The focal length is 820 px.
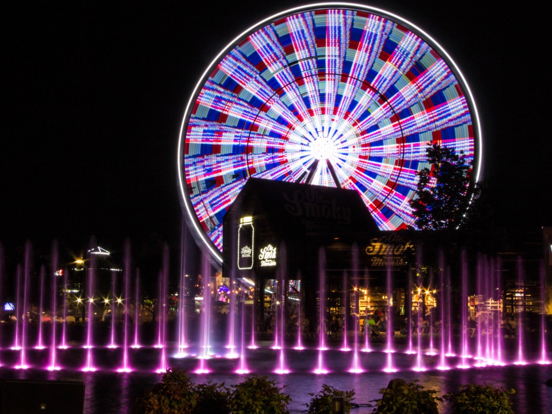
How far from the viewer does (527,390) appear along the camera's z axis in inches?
581

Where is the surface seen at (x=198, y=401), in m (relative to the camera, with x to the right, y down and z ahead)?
(-0.90, 2.27, 9.65)

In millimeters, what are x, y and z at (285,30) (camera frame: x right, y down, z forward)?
(407, -7902, 36737)

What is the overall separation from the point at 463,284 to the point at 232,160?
43.9 ft

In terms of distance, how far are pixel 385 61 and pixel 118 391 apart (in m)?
25.4

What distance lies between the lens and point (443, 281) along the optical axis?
99.5 feet

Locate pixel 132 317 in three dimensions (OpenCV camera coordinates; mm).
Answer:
(-8348, 6445, 47881)

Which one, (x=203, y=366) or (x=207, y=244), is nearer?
(x=203, y=366)

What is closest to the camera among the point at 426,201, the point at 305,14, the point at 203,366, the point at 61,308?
the point at 203,366

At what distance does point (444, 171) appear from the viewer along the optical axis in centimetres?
3130

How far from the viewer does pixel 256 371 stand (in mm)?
18354

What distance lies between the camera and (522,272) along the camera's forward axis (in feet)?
111

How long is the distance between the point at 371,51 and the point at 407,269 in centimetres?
1030

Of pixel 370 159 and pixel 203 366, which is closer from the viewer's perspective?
pixel 203 366

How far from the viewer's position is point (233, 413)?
8842 mm

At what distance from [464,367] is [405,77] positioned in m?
18.9

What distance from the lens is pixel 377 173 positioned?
1470 inches

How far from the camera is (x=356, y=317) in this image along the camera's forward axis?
30673 millimetres

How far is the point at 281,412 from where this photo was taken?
8.91 meters

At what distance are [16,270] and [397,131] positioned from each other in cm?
3685

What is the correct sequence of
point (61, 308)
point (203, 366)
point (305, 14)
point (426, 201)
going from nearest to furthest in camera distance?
point (203, 366), point (426, 201), point (305, 14), point (61, 308)

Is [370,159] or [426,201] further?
[370,159]

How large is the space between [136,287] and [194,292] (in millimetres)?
25203
